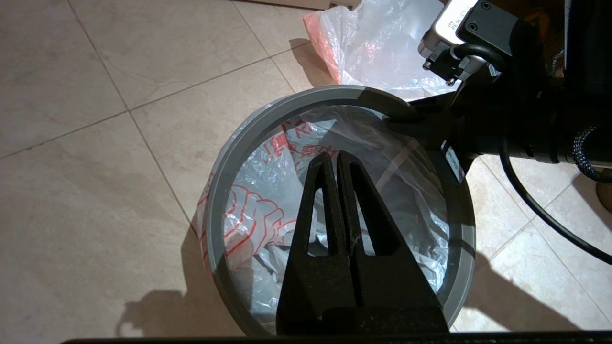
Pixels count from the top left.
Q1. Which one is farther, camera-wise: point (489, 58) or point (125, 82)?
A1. Of point (489, 58) and point (125, 82), the one with the larger depth is point (125, 82).

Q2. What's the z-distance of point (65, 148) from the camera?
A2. The estimated depth of point (65, 148) from the camera is 57.0 cm.

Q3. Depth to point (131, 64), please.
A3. As far as I can tell, point (131, 64) is 65.3 cm from the camera.

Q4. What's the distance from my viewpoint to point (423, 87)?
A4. Point (423, 87) is at a depth of 62.8 cm.

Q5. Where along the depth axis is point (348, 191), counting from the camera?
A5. The image puts point (348, 191) at a depth of 10.4 cm.

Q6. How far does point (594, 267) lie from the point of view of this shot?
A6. The range from the camera to point (594, 267) is 66.6 cm.

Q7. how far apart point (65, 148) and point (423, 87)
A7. In the real scene, point (65, 148) and point (423, 87) are separated by 69.4 cm, point to point.

